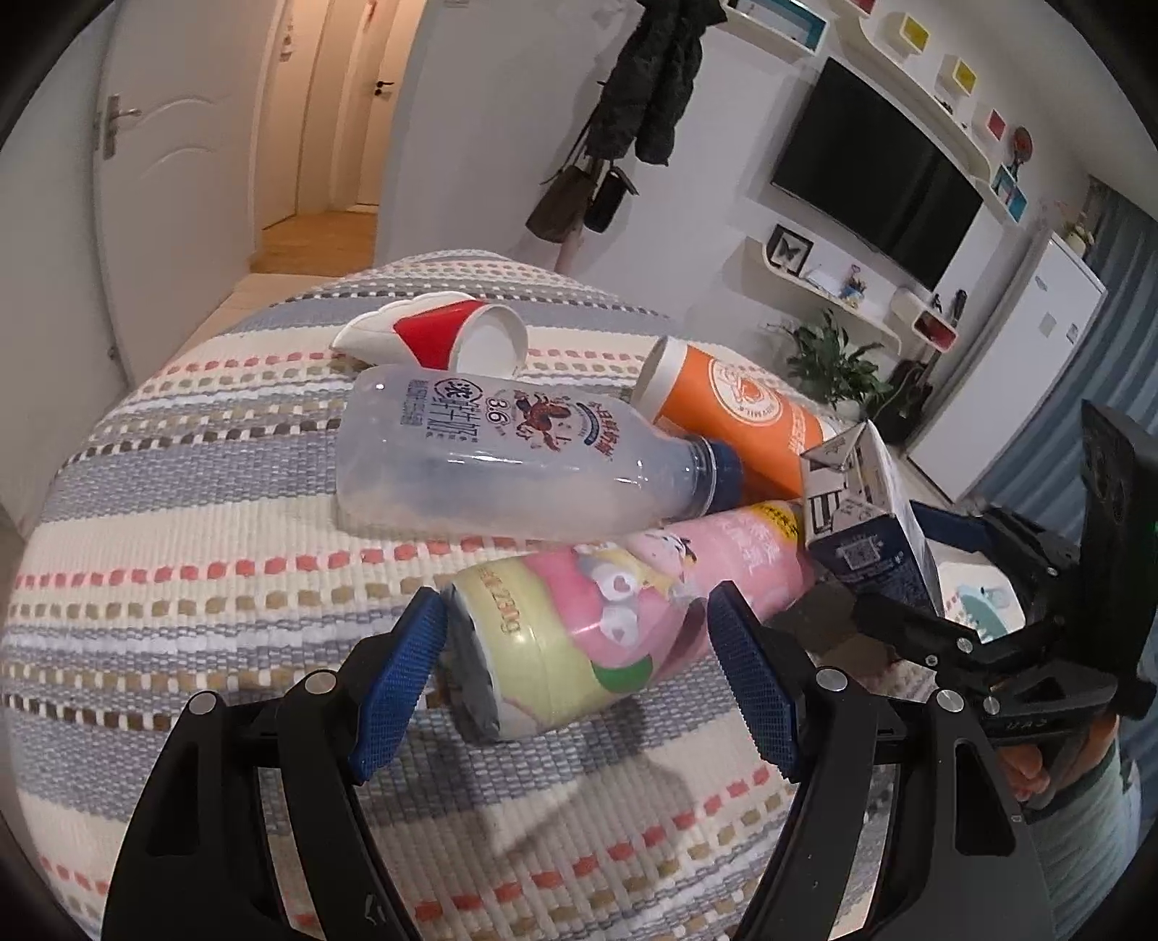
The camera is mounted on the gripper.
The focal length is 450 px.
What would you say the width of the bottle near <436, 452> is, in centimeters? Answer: Approx. 5.9 centimeters.
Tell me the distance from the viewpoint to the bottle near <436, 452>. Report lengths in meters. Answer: Approx. 0.143 meters.
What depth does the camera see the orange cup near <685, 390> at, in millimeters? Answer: Approx. 208 millimeters.
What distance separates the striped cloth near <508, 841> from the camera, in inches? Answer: Approx. 4.1 inches.
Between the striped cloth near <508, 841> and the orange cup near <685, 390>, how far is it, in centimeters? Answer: Approx. 20.2 centimeters.
